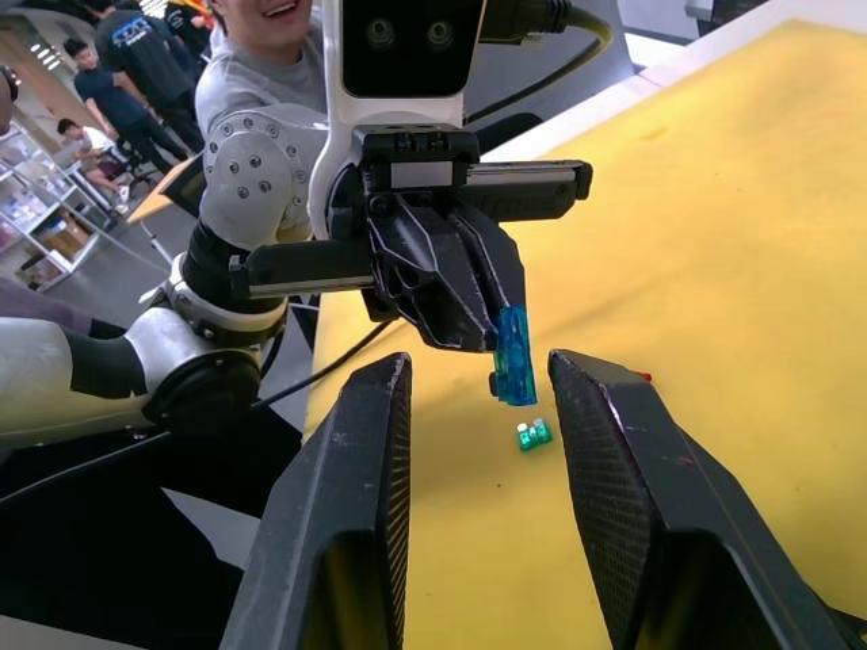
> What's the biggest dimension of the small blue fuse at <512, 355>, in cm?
1.8
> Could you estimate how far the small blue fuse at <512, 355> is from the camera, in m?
0.094
